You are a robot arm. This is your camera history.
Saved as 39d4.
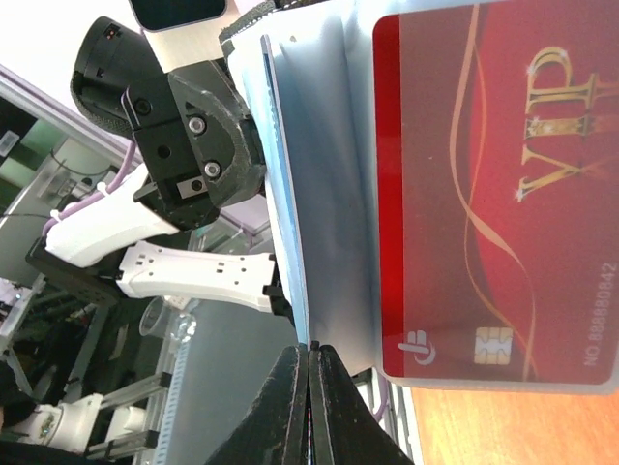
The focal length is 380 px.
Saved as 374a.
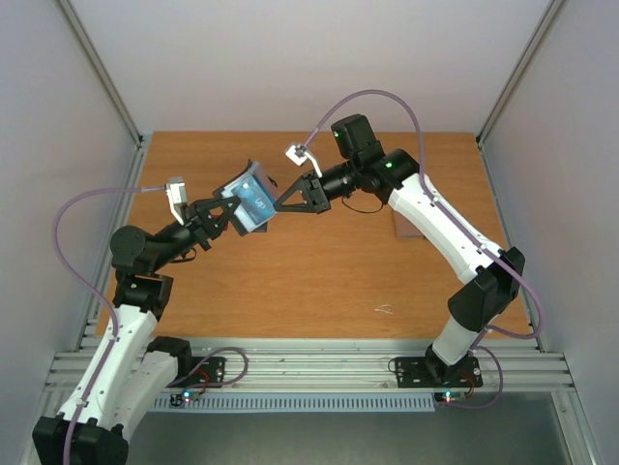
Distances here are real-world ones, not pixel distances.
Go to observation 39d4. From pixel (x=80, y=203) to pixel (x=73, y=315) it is three hundred fifty centimetres.
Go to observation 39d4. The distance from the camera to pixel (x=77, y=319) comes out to three hundred twenty-nine centimetres.
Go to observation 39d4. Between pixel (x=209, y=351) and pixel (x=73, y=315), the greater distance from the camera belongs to pixel (x=73, y=315).
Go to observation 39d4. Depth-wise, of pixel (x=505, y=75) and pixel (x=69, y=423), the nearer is pixel (x=505, y=75).
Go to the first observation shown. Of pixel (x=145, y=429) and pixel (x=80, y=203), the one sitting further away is pixel (x=145, y=429).
